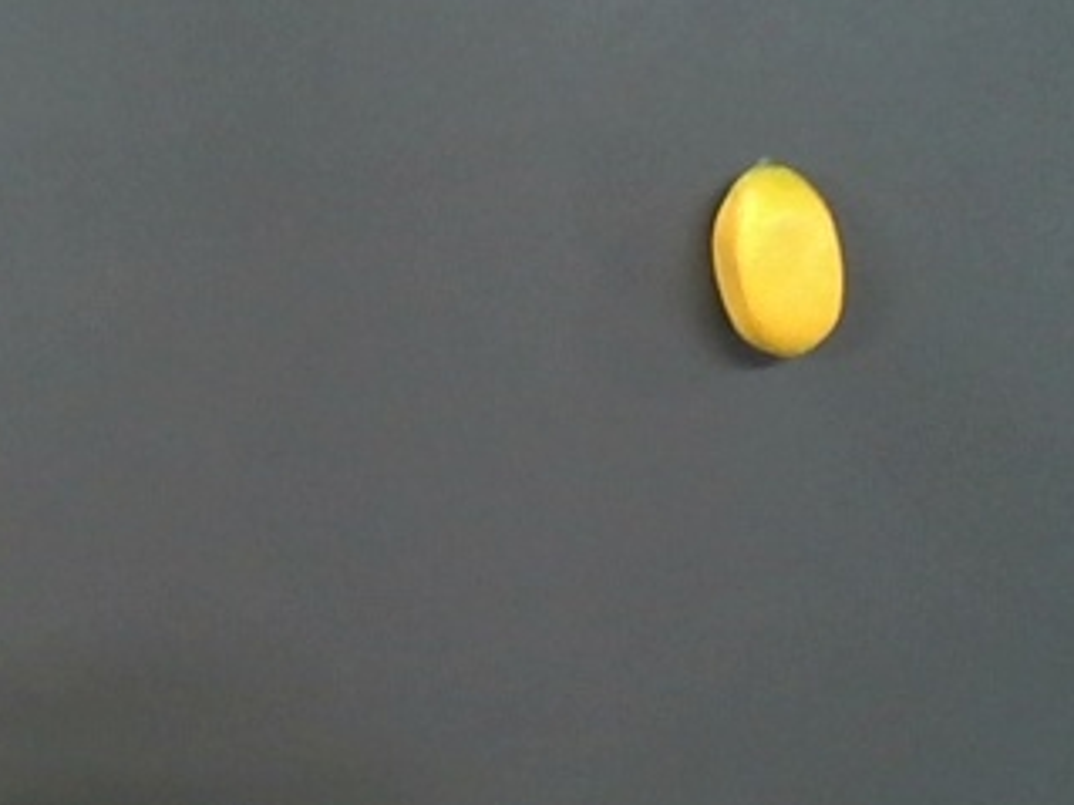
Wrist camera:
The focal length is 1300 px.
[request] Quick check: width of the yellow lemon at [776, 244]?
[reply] 2.0 in, roughly.
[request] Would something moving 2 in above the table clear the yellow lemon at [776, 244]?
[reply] yes
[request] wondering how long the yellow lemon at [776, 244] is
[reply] That's around 3.3 in.
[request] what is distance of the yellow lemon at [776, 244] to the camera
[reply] The yellow lemon at [776, 244] sits about 21.8 in away.
